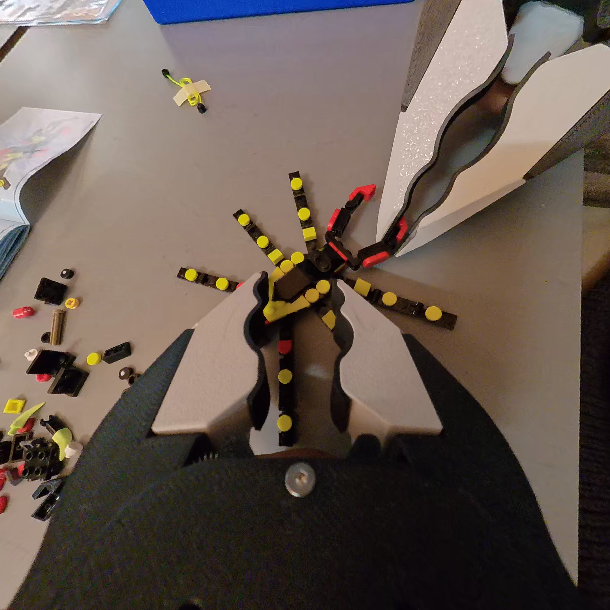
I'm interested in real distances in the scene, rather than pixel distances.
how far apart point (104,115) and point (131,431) I get 317 mm.
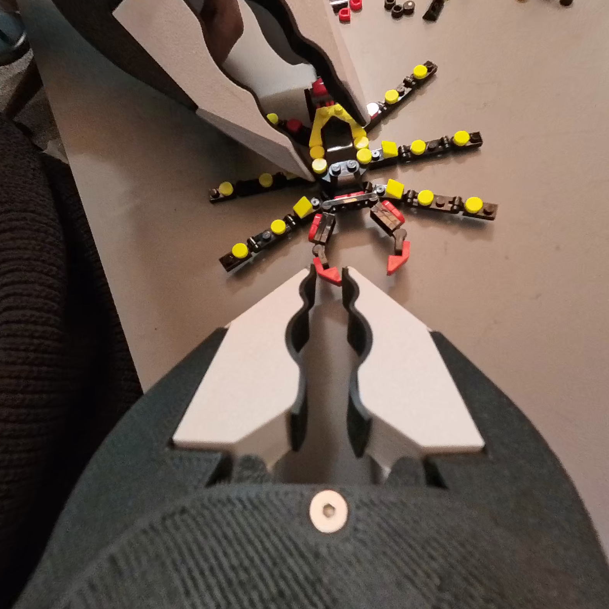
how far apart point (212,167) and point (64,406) I get 153 mm.
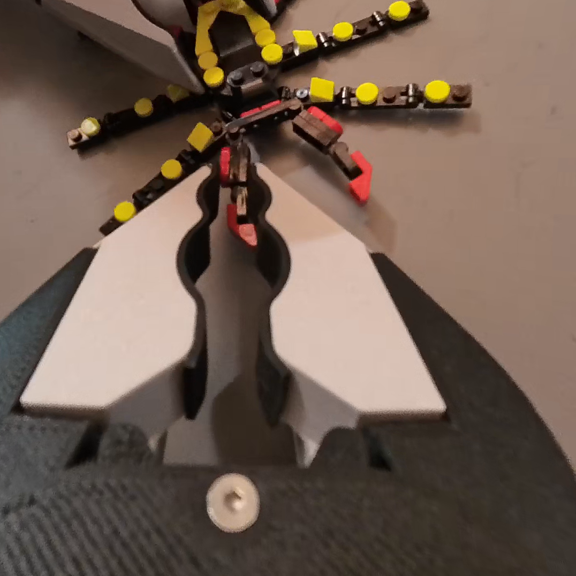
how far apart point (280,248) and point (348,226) I get 67 mm.
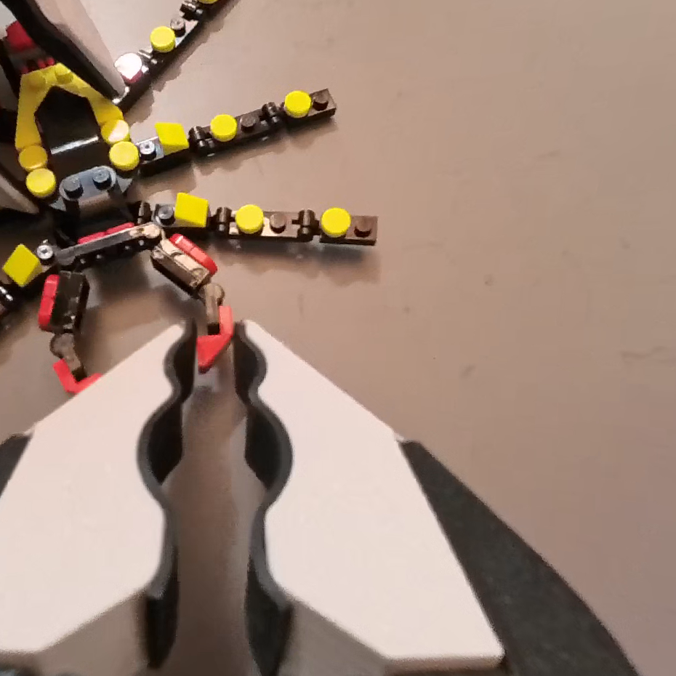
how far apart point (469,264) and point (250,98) I get 88 mm.
